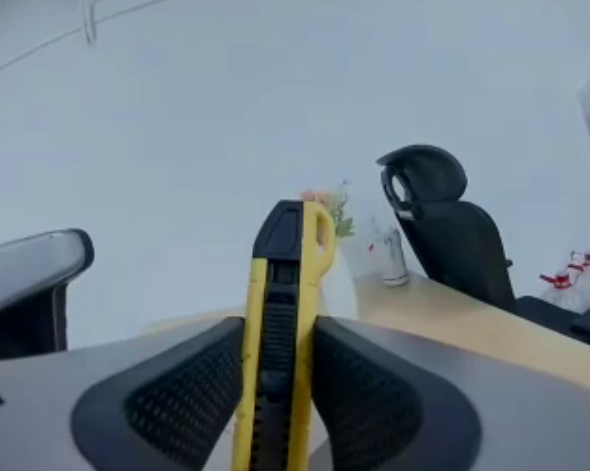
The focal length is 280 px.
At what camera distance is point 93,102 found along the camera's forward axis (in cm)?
97.8

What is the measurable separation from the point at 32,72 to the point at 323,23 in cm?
143.4

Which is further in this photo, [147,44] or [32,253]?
[147,44]

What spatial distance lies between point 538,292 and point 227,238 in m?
1.388

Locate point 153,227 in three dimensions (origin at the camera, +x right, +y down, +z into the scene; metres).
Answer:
(-0.552, -0.021, 1.048)

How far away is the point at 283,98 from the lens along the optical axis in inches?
40.42

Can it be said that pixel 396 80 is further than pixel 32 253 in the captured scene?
Yes

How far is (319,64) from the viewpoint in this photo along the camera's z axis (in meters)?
1.020

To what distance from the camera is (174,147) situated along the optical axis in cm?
102.3

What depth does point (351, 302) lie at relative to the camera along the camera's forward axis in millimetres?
667

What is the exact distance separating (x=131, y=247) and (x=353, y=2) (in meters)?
1.431

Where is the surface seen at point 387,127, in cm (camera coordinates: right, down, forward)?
(37.7, -42.7, 105.8)

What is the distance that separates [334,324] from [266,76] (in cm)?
113.2

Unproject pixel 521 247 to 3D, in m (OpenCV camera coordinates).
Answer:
(1.025, 0.091, 1.119)

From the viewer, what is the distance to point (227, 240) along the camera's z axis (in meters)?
1.067

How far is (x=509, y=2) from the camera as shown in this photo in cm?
102.2

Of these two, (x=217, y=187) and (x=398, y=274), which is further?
(x=217, y=187)

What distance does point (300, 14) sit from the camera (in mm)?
991

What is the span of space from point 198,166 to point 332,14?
34.70 inches

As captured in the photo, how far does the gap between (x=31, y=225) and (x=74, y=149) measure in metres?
0.416

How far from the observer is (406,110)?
1056 millimetres
